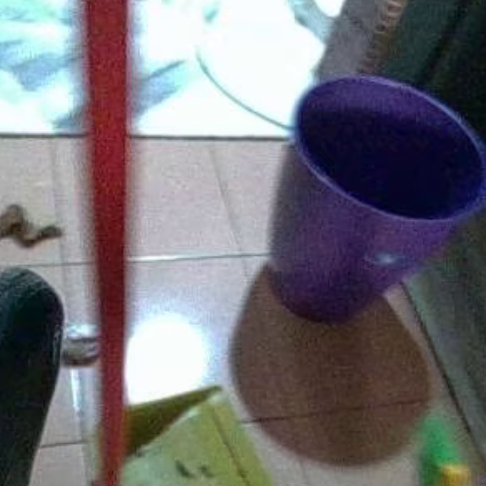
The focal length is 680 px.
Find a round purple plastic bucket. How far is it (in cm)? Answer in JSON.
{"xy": [352, 218], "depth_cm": 82.5}
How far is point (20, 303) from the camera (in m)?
0.088
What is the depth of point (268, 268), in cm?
108.4
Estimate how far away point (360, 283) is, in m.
0.929
